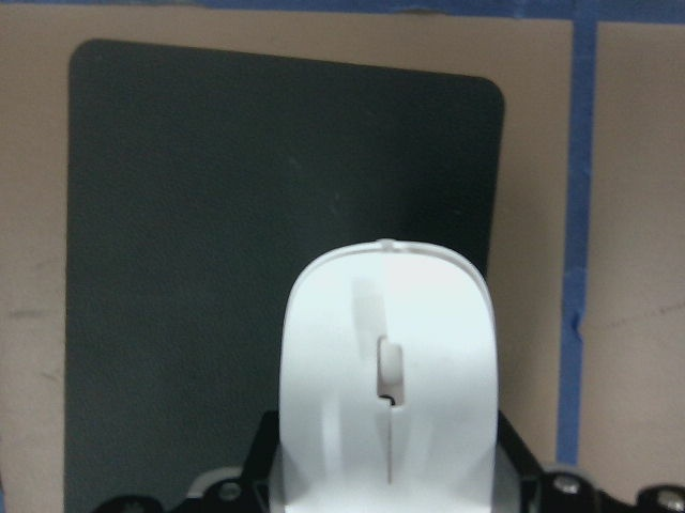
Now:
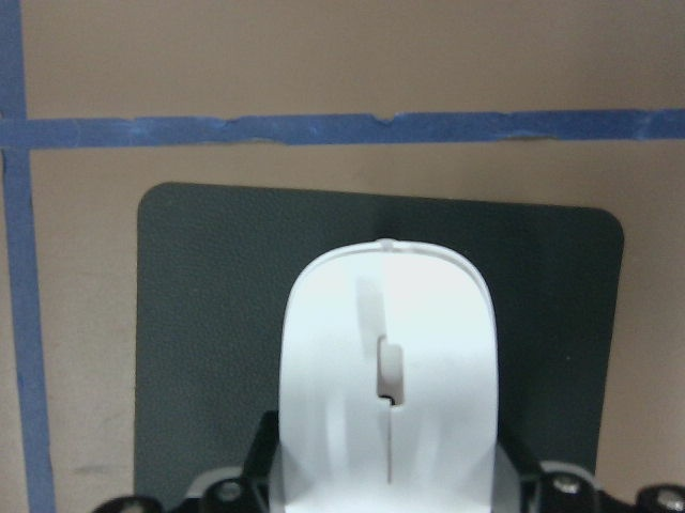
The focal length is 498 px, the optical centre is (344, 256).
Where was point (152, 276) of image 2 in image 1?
[81, 127]
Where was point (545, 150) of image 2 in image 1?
[437, 23]
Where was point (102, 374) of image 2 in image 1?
[32, 220]
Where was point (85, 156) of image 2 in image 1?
[18, 12]
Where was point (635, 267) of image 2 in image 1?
[513, 131]
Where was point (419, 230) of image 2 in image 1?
[326, 91]
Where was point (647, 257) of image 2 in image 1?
[523, 122]
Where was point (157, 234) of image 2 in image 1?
[86, 88]
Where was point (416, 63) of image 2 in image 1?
out of view
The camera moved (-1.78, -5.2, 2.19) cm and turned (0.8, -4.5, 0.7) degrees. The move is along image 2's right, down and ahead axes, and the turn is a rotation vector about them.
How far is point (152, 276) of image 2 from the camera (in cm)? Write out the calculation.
Match in image 1: (81, 127)
Lens distortion: small
With the camera's turn undone = (81, 127) rotated by (-0.8, 4.5, -0.7) degrees = (128, 142)
Parallax in y = 142 − 276 = -134 px
Pixels from centre = 142 − 256 = -114 px
Depth = (focal length × move down − pixels from centre × move ahead) ÷ parallax = (498 × (-5.2) − (-114) × 2.19) ÷ (-134) = (-2589.6 − (-249.66)) ÷ (-134) = -2339.94 ÷ (-134) = 17.5 cm
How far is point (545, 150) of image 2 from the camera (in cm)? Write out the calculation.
Match in image 1: (437, 23)
Lens distortion: small
With the camera's turn undone = (437, 23) rotated by (-0.8, 4.5, -0.7) degrees = (475, 26)
Parallax in y = 26 − 150 = -124 px
Pixels from centre = 26 − 256 = -230 px
Depth = (focal length × move down − pixels from centre × move ahead) ÷ parallax = (498 × (-5.2) − (-230) × 2.19) ÷ (-124) = (-2589.6 − (-503.7)) ÷ (-124) = -2085.9 ÷ (-124) = 16.8 cm
